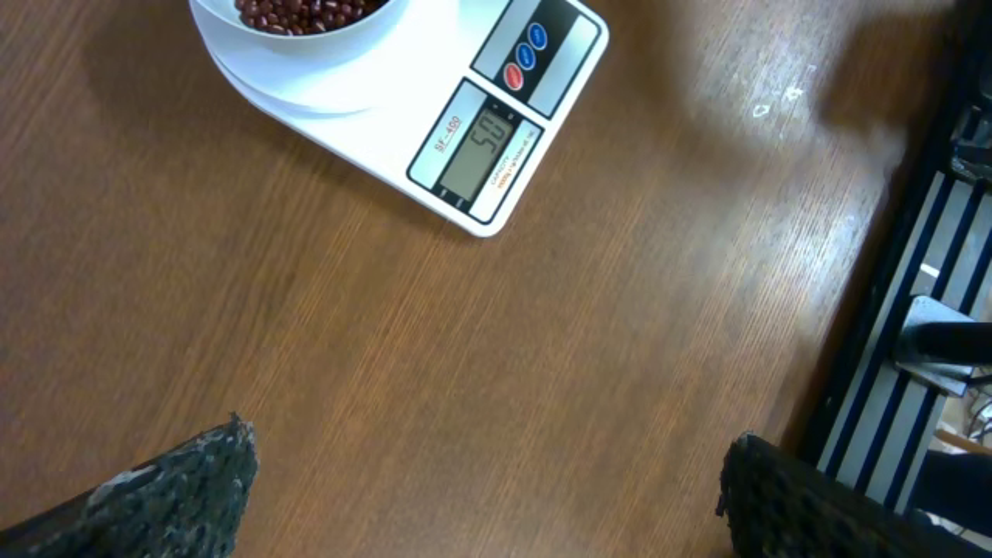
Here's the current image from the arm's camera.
gripper to the bowl @ (338, 45): go left or go right? Answer: left
If the gripper moves 160 mm in the direction it points, is it still short of the scale @ (439, 110), or not? (yes/no) Answer: Yes
distance gripper fingertips→the grey display @ (487, 138), in mm? Number only. Answer: 225
how much further does the gripper need to advance to be level with the bowl @ (338, 45)
I need it in mm. Number only. Answer: 188
Find the gripper displacement, left-right and up-down in the camera view, that aligns it with the scale @ (439, 110). I need it in mm. Number only. Count right and up as positive. Answer: [-32, 33]
